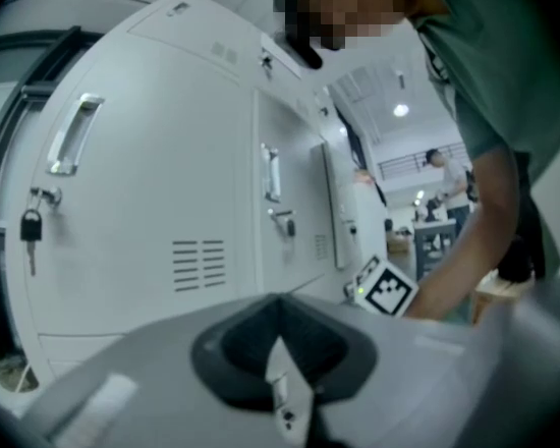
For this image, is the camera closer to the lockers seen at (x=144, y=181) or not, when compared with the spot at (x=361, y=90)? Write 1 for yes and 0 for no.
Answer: 1
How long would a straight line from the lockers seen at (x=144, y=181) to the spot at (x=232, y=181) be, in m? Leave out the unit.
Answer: 0.123
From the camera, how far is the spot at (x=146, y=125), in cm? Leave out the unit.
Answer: 13.6
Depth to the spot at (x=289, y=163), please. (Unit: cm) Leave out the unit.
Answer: 32.9
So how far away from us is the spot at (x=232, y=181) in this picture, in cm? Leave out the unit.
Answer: 22.6
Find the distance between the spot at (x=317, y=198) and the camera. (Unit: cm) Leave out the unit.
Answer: 39.7
